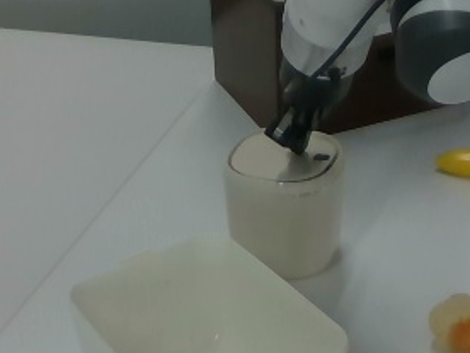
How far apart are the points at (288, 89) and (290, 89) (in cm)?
0.3
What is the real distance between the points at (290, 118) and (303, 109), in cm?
1.9
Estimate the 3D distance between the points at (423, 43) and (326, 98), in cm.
18.5
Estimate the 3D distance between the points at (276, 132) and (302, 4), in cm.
17.3
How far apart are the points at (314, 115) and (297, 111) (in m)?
0.03
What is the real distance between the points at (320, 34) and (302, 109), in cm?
12.6
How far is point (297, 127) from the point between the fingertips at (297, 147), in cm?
5.1
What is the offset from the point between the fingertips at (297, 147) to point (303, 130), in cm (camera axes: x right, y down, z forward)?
0.2, -1.0, -6.4
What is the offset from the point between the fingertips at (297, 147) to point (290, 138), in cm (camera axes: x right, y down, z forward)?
-1.6, 0.4, -9.8
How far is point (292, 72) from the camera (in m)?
1.03
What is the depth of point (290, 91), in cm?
105.8
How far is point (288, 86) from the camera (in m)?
1.05
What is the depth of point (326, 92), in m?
1.04
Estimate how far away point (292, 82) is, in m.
1.05
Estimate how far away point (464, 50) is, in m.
0.86
